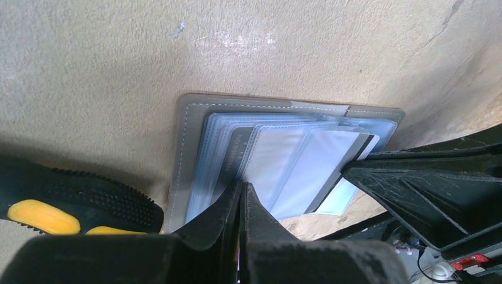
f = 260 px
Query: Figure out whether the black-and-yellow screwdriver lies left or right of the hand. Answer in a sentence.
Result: The lateral correction needed for the black-and-yellow screwdriver is to the left.
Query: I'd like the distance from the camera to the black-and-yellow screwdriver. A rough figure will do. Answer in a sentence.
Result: The black-and-yellow screwdriver is at a depth of 10 cm.
